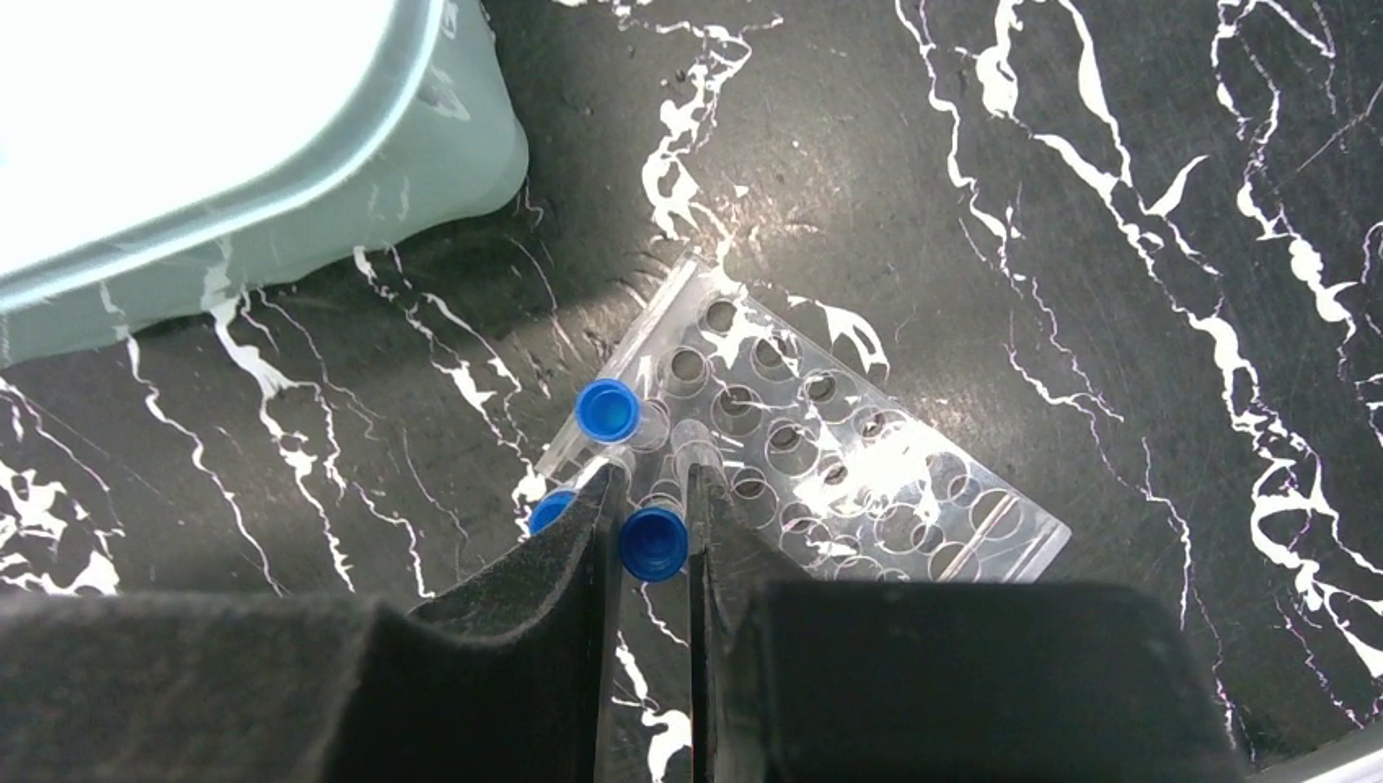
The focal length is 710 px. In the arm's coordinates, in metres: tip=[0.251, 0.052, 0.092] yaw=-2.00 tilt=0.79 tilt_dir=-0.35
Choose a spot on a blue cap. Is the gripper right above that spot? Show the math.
Blue cap: at (654, 530)
Spot straight below the gripper: (685, 431)
Error right in the picture ≈ 0.002 m
Error up in the picture ≈ -0.008 m
Picture right, in the arm's axes = (cos(yaw), sin(yaw)) = (cos(-2.00), sin(-2.00)) = (-0.416, -0.909)
Picture up, in the arm's axes = (-sin(yaw), cos(yaw)) = (0.909, -0.416)
Move = error right × picture right + error up × picture up = 0.002 × (-0.416, -0.909) + (-0.008) × (0.909, -0.416) = (-0.008, 0.002) m
Target = tip + move = (0.251, 0.052) + (-0.008, 0.002) = (0.243, 0.054) m
Length of the move = √((-0.008)² + 0.002²) = 0.008 m
Lined up (within 0.02 m)? 0.008 < 0.02, so yes
